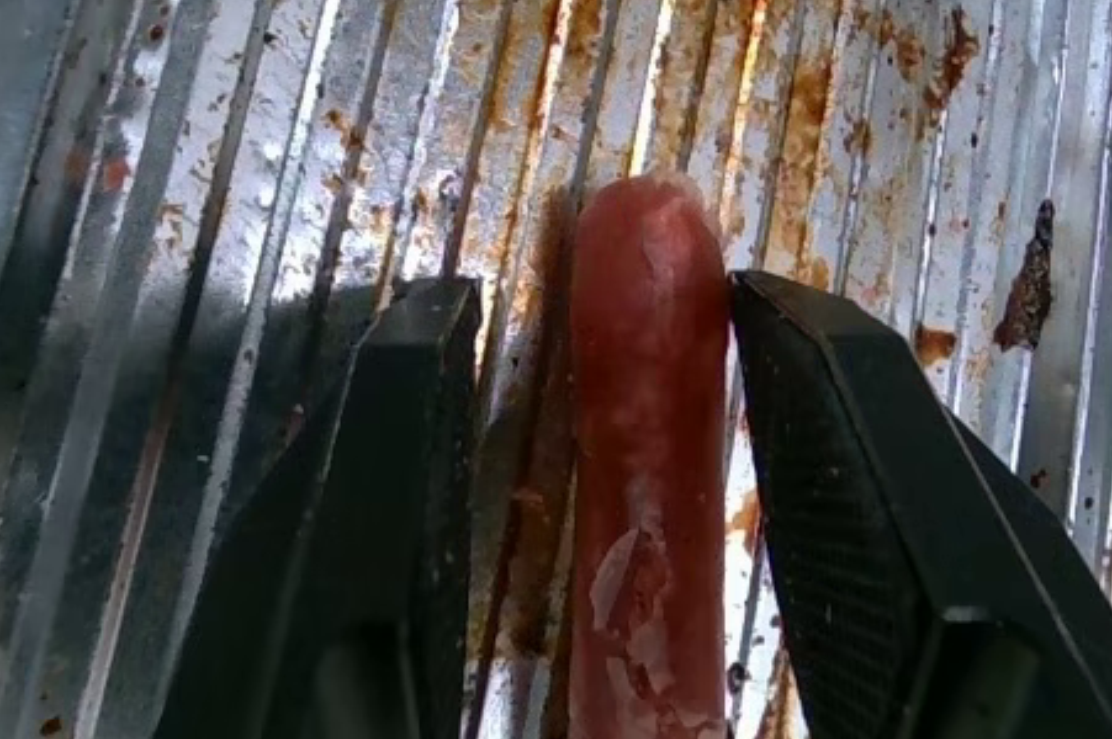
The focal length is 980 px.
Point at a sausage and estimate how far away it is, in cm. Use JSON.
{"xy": [649, 378], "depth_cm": 9.6}
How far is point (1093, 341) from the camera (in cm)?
13.4
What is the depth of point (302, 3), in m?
0.101
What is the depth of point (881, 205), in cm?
12.8
